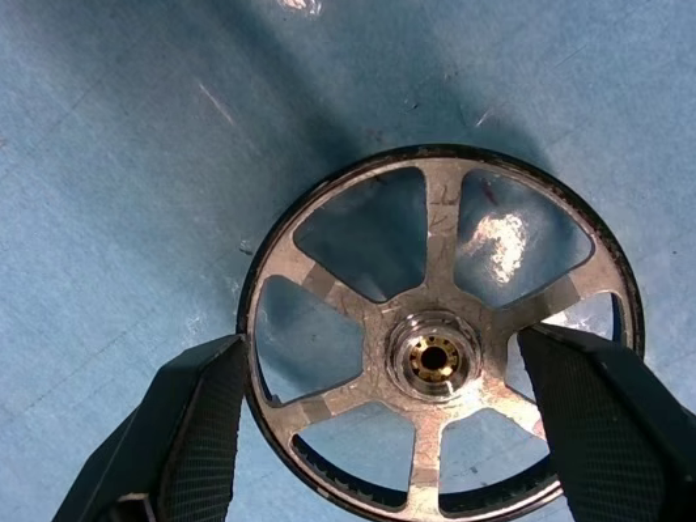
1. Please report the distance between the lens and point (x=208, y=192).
Around 11.9 centimetres.
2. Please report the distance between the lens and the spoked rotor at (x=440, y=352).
Around 10.6 centimetres.
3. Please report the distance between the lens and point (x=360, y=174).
Around 10.7 centimetres.
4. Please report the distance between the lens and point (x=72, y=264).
Around 12.9 centimetres.
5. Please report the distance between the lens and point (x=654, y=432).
Around 6.4 centimetres.
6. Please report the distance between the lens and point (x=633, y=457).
Around 6.7 centimetres.
